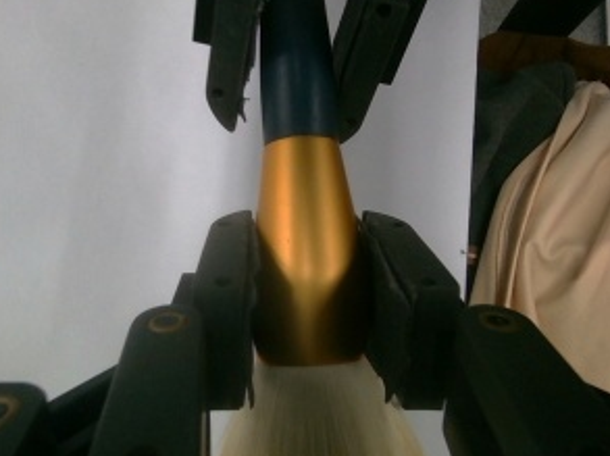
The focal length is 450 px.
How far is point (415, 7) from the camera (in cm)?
10.0
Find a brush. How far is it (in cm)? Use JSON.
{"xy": [321, 423], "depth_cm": 7.1}
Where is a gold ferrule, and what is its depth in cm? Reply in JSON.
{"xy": [311, 313], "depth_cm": 7.8}
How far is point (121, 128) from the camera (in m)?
0.185
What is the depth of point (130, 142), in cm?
18.5
